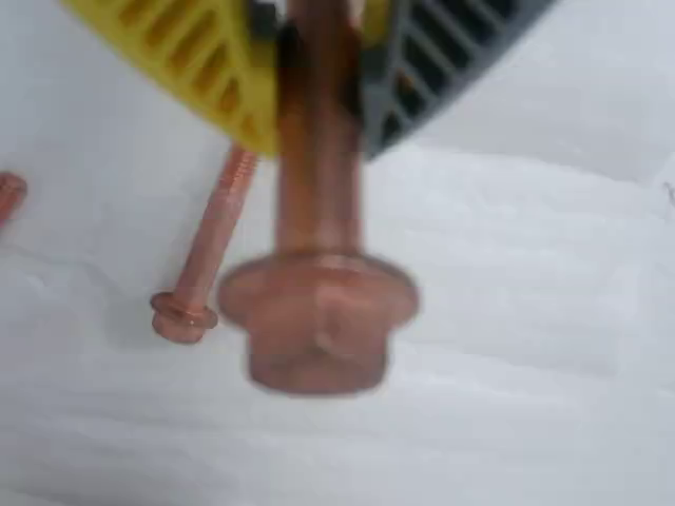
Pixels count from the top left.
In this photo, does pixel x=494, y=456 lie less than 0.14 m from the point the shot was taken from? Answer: No.
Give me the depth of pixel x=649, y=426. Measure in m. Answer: 0.252 m.
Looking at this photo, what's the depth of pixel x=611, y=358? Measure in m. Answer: 0.265 m.
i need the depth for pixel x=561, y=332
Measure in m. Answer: 0.272 m.
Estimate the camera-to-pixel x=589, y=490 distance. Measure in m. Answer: 0.243 m.
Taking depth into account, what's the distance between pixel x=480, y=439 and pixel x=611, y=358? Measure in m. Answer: 0.086 m.
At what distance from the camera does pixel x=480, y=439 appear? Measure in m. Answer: 0.256 m.
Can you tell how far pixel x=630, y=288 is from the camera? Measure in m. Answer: 0.277 m.
